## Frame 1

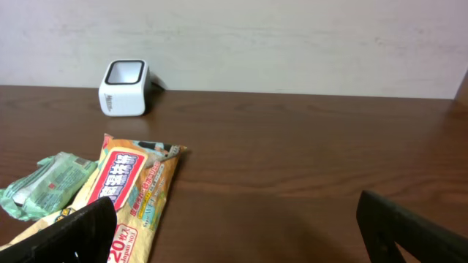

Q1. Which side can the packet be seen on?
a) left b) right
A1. a

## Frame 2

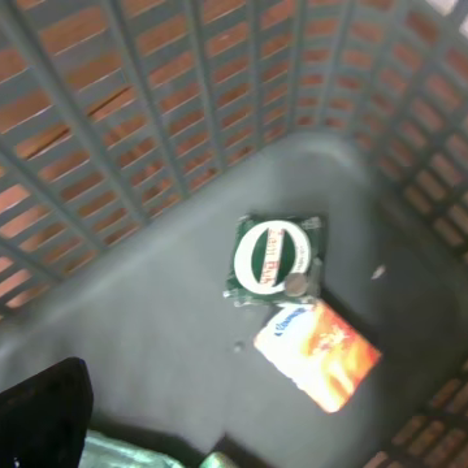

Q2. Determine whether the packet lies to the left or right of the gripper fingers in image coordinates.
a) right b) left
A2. a

